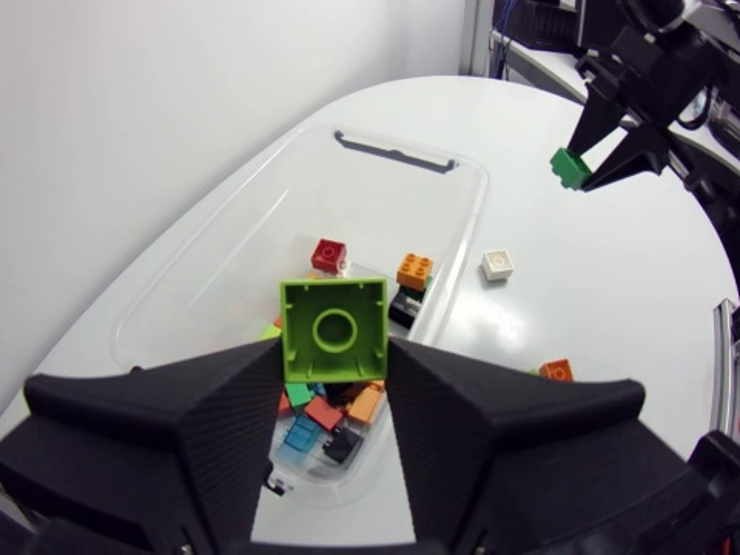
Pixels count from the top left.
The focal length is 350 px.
Assess if the point at <141, 267> is at a larger distance from the camera than the lime-green brick at <335, 327>.
Answer:
Yes.
The point at <400, 306> and the point at <211, 287>: which one is nearer to the camera?
Answer:
The nearer one is the point at <211, 287>.
Tell me how far into the scene the point at <102, 162> sits, measured from the camera. Round it.
Answer:
Looks like 13 in.
Compute the norm of the vector from the lime-green brick at <335, 327> to the point at <141, 267>. Round it.
Answer:
That's roughly 18 in.
